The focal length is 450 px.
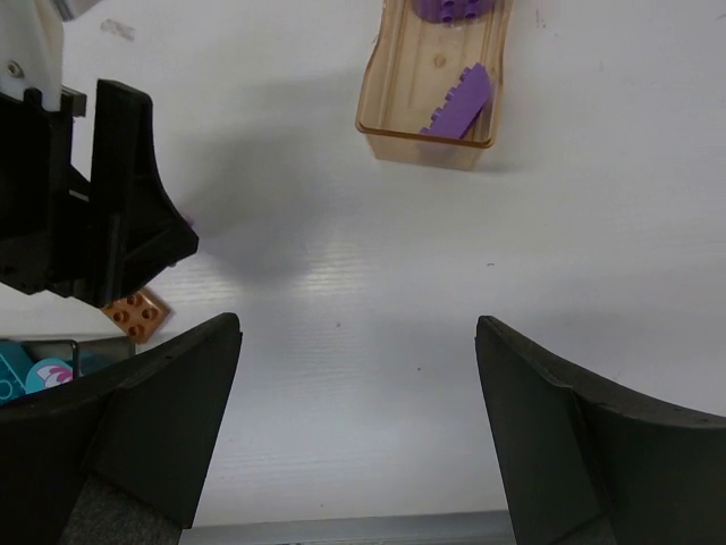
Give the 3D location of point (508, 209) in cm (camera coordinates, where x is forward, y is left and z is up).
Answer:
(30.9, -9.4, 4.2)

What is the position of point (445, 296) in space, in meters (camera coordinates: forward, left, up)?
(0.311, -0.050, -0.019)

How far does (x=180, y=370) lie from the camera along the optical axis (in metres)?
0.105

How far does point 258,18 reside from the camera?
13.19 inches

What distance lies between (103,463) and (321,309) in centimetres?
24.4

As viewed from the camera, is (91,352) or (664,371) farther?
(91,352)

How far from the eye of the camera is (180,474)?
10.5cm

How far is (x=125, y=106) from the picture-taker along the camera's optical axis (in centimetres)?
18.2

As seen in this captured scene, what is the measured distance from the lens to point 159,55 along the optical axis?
0.342 m

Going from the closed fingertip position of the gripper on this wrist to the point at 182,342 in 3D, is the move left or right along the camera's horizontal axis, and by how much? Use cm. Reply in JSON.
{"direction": "left", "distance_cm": 4.3}

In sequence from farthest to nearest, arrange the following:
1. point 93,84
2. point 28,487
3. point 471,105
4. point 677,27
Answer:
point 93,84 > point 677,27 > point 471,105 > point 28,487

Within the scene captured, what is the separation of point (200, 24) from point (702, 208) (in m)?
0.387

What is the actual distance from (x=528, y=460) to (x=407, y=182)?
242 mm

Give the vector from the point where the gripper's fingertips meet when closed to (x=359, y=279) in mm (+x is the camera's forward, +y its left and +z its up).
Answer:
(169, 4, 12)

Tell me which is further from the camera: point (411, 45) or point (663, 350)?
point (411, 45)

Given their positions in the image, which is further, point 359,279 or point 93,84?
point 93,84

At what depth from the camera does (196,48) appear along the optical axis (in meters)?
0.339

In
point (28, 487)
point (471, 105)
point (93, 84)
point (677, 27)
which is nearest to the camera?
point (28, 487)

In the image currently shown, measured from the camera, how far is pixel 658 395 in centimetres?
29.4

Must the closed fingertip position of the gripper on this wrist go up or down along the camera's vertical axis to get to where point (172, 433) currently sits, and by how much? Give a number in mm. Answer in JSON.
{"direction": "down", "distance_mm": 19}

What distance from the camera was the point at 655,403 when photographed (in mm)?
77

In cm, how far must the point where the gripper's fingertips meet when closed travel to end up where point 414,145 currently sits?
15.8

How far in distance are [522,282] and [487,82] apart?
0.437 feet

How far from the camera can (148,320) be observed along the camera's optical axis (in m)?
0.323

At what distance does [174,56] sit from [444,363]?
0.308 m

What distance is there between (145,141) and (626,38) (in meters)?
0.316

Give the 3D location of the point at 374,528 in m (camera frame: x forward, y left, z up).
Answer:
(0.310, -0.001, -0.182)
